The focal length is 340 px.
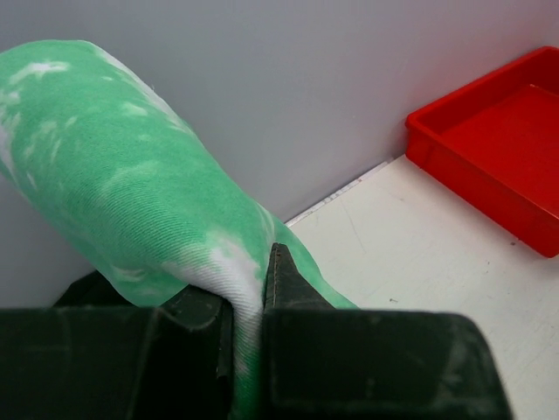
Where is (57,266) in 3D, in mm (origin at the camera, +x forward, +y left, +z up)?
(304, 193, -47)

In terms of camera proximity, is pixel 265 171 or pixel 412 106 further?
pixel 412 106

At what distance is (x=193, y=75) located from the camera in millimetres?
271

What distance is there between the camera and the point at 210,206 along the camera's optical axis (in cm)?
10.9

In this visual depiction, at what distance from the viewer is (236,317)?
83mm

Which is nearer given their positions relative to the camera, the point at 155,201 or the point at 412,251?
the point at 155,201

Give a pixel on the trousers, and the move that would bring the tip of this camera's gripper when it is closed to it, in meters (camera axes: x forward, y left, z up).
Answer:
[130, 193], offset (-0.043, 0.039, 0.023)

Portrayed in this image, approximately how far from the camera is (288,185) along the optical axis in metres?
0.46

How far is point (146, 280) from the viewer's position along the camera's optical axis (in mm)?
112

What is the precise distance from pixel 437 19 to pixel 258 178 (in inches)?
12.08

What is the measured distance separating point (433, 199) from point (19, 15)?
0.53 meters

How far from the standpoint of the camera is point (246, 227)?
4.45 inches

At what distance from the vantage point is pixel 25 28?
188mm

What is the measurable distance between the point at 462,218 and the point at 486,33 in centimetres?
30.0

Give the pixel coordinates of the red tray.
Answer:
(489, 167)

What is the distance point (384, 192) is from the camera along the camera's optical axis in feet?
1.79

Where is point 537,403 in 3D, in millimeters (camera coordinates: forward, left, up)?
(356, -277, -199)

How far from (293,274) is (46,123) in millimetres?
101
